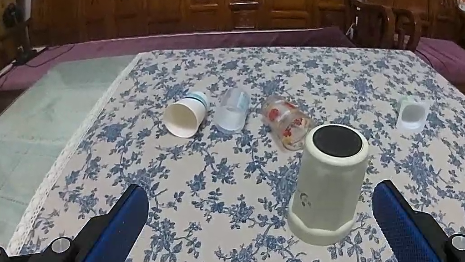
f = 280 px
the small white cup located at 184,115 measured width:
6 cm
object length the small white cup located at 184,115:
10 cm
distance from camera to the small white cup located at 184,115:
49 cm
